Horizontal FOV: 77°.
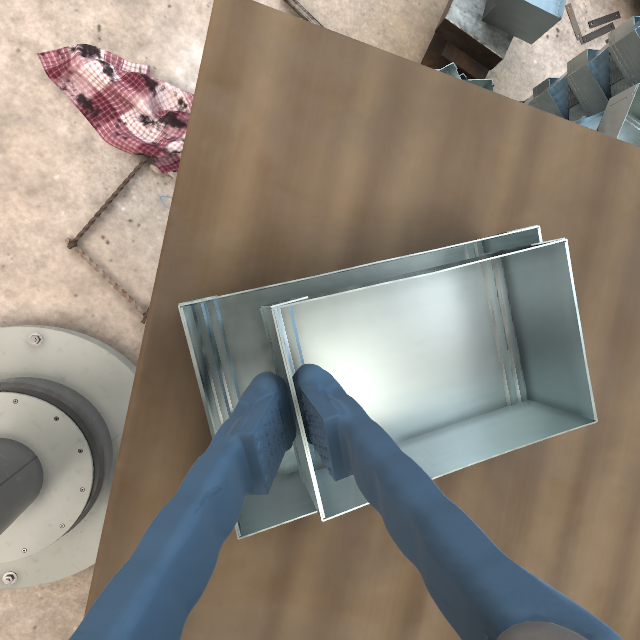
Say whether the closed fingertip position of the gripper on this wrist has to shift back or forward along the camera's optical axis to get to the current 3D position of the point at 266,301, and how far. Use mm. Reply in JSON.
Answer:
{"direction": "forward", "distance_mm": 50}

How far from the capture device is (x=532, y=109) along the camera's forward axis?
255 millimetres

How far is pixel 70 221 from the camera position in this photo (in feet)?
2.795

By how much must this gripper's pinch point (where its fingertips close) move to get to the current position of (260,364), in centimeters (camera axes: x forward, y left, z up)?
(5.1, 2.2, 1.0)

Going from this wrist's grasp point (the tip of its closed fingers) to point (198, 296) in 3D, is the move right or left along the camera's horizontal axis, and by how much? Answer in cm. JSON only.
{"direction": "left", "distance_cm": 5.4}

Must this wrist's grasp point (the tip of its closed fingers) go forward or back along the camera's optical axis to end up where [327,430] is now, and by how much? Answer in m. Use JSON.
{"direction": "back", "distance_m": 0.041}

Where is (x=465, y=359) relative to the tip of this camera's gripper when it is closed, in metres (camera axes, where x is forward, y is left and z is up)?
(0.047, -0.092, 0.013)

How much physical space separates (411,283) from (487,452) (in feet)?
0.293

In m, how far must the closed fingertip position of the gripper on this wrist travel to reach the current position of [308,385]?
0.023

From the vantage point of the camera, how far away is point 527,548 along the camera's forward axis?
268mm

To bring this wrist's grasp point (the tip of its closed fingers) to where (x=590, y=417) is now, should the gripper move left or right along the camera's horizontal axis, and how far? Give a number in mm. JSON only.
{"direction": "right", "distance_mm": 140}

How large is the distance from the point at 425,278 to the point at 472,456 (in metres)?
0.091

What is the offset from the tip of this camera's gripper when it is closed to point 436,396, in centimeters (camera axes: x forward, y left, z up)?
(4.4, -7.5, -0.7)

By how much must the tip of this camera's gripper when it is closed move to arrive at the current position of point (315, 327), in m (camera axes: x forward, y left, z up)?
(0.027, -0.009, 0.031)

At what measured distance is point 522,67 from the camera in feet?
3.509

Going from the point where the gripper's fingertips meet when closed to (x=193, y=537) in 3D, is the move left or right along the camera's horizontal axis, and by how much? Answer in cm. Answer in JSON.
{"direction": "left", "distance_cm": 2.0}

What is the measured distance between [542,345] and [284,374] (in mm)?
140

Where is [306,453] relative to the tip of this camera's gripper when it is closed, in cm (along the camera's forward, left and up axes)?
(-1.7, -0.6, -1.7)

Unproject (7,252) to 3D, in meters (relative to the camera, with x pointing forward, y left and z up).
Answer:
(0.829, 0.649, 0.140)

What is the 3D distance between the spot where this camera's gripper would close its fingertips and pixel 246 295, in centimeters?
7.4
